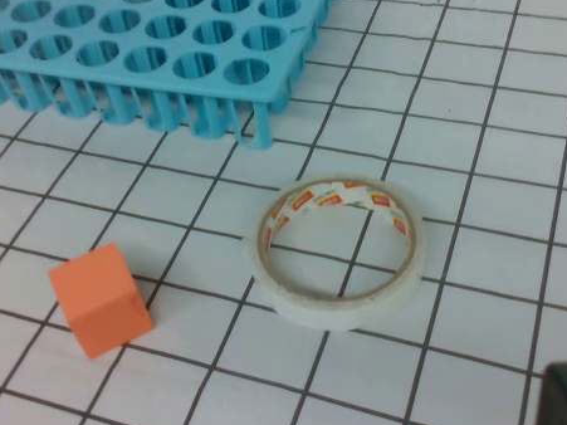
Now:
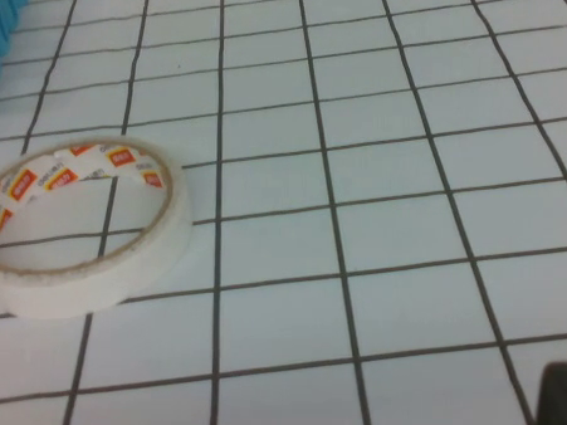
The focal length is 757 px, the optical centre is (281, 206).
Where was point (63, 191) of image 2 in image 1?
[329, 210]
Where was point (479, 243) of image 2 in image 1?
out of view
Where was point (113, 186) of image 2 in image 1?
[368, 218]
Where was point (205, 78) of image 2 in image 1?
[468, 131]
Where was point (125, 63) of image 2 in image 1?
[404, 92]
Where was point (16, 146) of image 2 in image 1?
[303, 153]
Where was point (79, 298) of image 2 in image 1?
[324, 320]
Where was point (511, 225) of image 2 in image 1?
out of view
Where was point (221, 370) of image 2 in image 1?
[411, 419]
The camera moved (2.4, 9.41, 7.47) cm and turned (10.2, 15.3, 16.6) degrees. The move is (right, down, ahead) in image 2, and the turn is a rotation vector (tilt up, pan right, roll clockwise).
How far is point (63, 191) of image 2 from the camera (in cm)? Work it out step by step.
Match in image 1: (329, 210)
Lens distortion: small
With the camera's turn undone = (329, 210) rotated by (-10.2, -15.3, -16.6) degrees = (145, 362)
Shift in y = 362 - 191 = 171 px
Pixels from centre = 362 - 206 = 156 px
Depth = (focal length · move down - pixels from centre · move ahead) / shift = (757 · 9.41 - 156 · 7.47) / 171 = (7123.37 - 1165.32) / 171 = 5958.05 / 171 = 34.8 cm
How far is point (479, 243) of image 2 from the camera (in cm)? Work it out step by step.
Match in image 1: out of view, so can't triangulate
Estimated depth ≈ 29.7 cm
